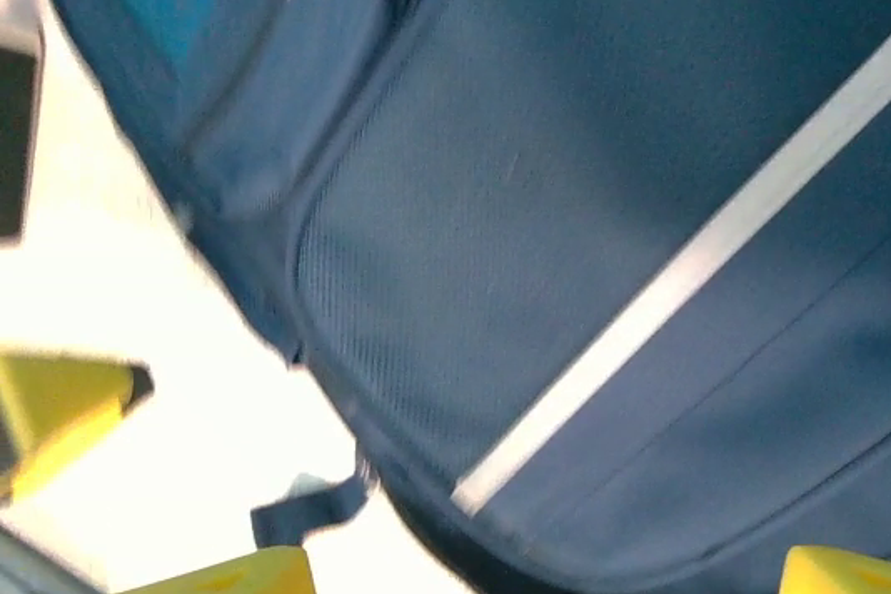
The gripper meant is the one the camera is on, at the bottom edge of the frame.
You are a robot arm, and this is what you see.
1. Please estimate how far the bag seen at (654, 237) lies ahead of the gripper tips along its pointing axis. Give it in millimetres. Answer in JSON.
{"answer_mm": 92}
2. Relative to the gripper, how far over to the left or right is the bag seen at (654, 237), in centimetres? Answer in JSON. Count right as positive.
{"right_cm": 2.8}
